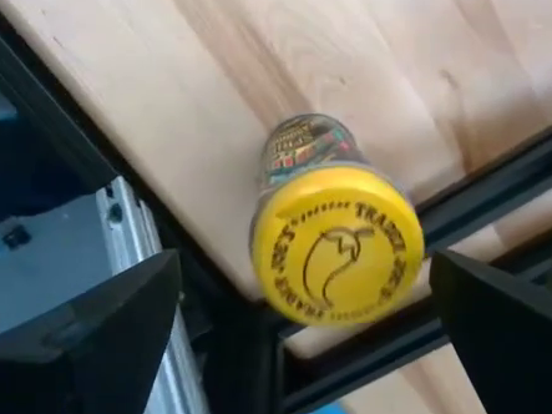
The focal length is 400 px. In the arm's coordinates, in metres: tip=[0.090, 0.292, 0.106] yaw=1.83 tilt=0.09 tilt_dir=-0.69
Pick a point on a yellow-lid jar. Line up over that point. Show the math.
Yellow-lid jar: at (338, 255)
Where the gripper would land: (313, 258)
Error right in the picture ≈ 0.007 m
Error up in the picture ≈ 0.001 m
Picture right, in the arm's axes = (cos(yaw), sin(yaw)) = (cos(1.83), sin(1.83)) = (-0.256, 0.967)
Picture up, in the arm's axes = (-sin(yaw), cos(yaw)) = (-0.967, -0.256)
Move = error right × picture right + error up × picture up = 0.007 × (-0.256, 0.967) + 0.001 × (-0.967, -0.256) = (-0.003, 0.007) m
Target = tip + move = (0.090, 0.292) + (-0.003, 0.007) = (0.087, 0.299) m
Distance to move = √((-0.003)² + 0.007²) = 0.008 m
Already lined up (within 0.02 m)? 0.008 < 0.02, so yes
